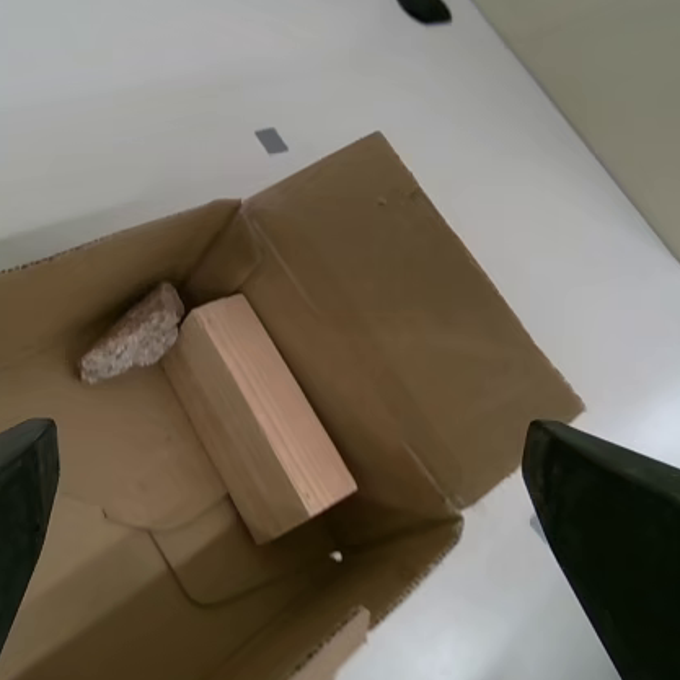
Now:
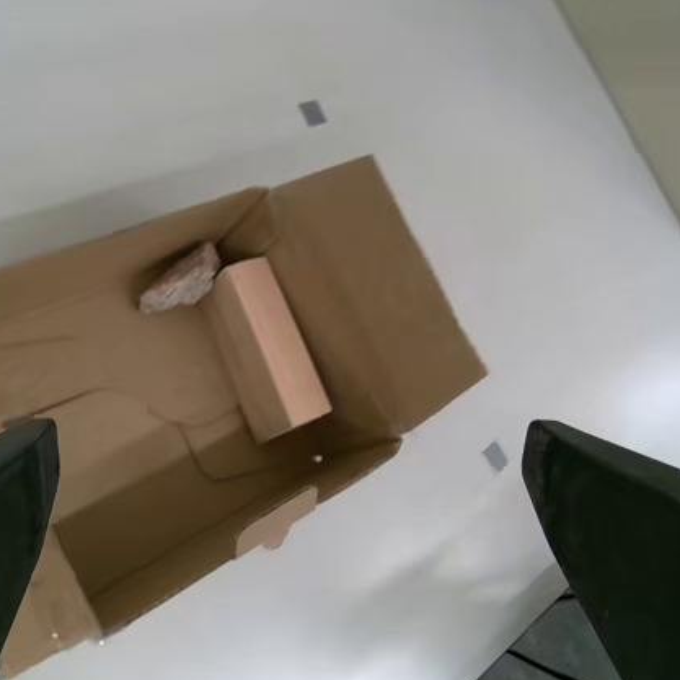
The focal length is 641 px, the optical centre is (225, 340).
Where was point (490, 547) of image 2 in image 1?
[561, 646]
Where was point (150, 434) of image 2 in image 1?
[109, 550]
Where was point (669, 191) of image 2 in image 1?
[648, 214]
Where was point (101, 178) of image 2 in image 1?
[21, 217]
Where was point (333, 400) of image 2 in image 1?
[356, 474]
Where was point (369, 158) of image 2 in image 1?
[376, 136]
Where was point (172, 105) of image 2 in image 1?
[105, 132]
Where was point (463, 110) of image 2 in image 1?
[432, 137]
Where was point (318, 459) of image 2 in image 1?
[338, 556]
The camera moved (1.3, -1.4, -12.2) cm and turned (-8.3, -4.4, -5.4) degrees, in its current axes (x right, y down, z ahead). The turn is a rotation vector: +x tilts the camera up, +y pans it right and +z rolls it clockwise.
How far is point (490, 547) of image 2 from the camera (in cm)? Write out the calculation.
Match in image 1: (561, 646)
Lens distortion: small
Without the rotation = (561, 646) rotated by (8.3, 4.4, 5.4) degrees = (578, 580)
Disparity in x = 578 - 490 = 88 px
Pixels from centre = 578 - 225 = 353 px
Depth = (focal length * move right - pixels from centre * move ahead) / disparity = (641 * 1.3 - 353 * (-12.2)) / 88 = (833.3 - (-4306.6)) / 88 = 5139.9 / 88 = 58.4 cm
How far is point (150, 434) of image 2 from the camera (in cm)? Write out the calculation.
Match in image 1: (109, 550)
Lens distortion: small
Without the rotation = (109, 550) rotated by (8.3, 4.4, 5.4) degrees = (148, 441)
Disparity in y = 441 - 434 = 7 px, too small to triangulate
Depth by eye ~ 46.4 cm
